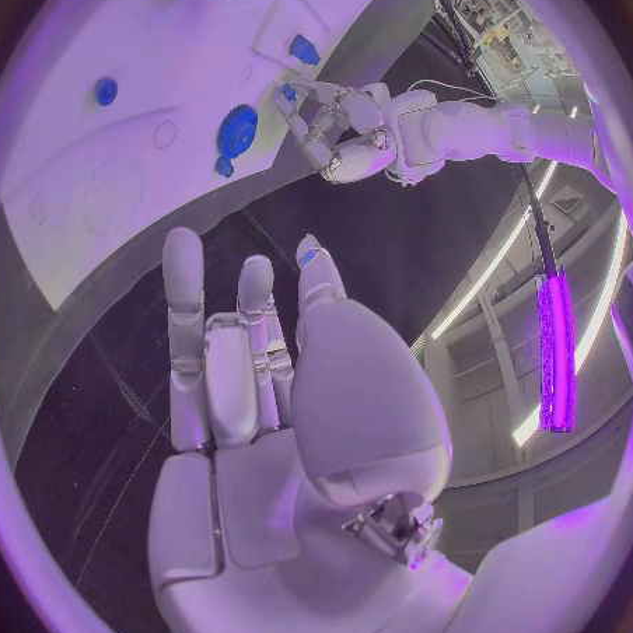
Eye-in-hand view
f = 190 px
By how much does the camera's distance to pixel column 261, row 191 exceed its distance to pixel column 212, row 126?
24.7 centimeters.
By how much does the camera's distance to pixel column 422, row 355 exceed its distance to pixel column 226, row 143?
165.8 centimeters.
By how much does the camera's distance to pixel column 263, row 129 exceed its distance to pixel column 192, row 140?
9.2 centimeters.
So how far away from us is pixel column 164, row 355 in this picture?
55.7 centimeters.
